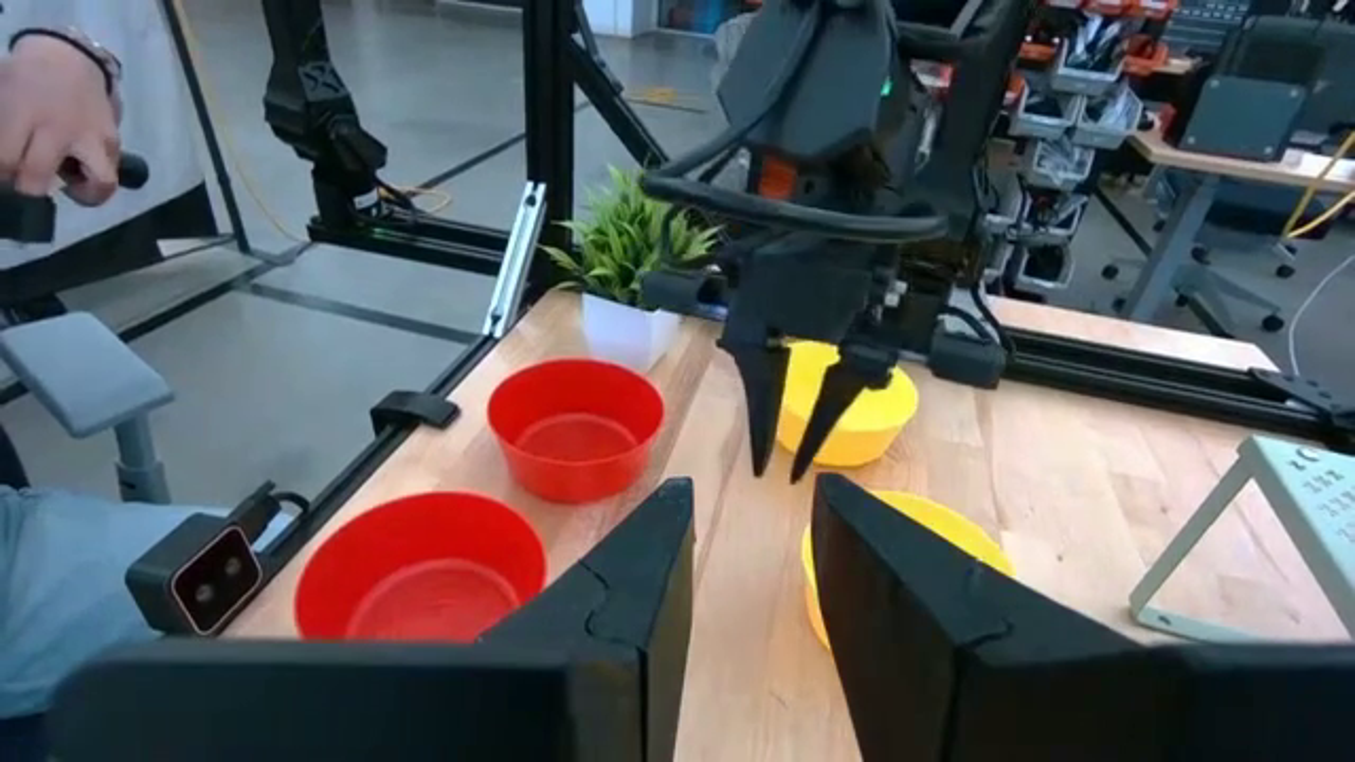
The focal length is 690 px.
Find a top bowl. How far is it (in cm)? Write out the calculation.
Location: (576, 409)
Edge pixels: (494, 431), (657, 431)
Apparent span = 657 − 494 = 163 px
Actual span ≈ 11.3 cm
Distance = focal length × actual span ÷ apparent span = 690 × 11.3 ÷ 163 = 47.8 cm
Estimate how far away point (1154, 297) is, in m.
2.429
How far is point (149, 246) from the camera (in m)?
2.132
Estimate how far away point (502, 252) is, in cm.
70.5
